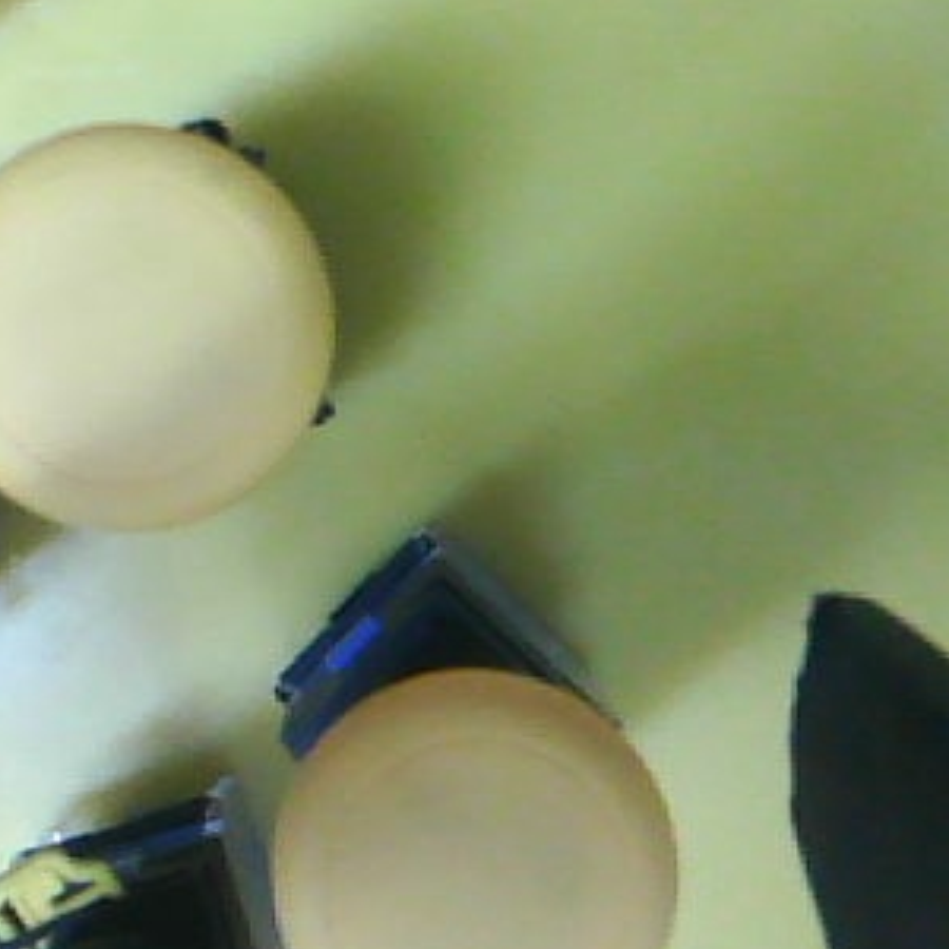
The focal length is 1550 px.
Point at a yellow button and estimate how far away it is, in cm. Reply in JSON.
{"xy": [476, 836], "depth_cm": 14.5}
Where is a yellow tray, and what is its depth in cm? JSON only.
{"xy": [776, 20], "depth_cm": 21.5}
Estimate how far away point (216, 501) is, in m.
0.147
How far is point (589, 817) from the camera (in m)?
0.145
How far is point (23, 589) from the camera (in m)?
0.222
